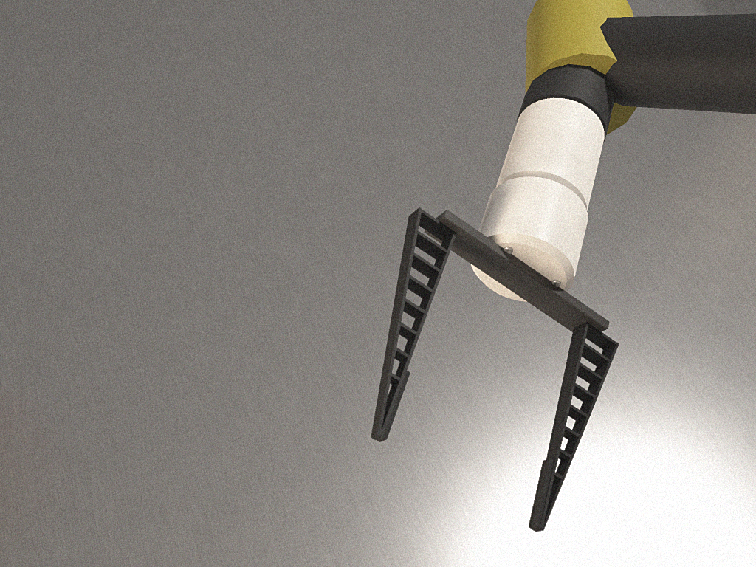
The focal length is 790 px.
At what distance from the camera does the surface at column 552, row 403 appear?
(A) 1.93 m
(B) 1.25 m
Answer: (B)
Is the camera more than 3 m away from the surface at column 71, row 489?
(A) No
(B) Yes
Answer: (A)
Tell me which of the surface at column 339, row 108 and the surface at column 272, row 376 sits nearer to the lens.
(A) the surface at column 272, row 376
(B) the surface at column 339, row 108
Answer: (A)
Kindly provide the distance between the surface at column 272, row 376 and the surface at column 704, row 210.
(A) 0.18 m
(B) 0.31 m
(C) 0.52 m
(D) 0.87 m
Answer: (D)
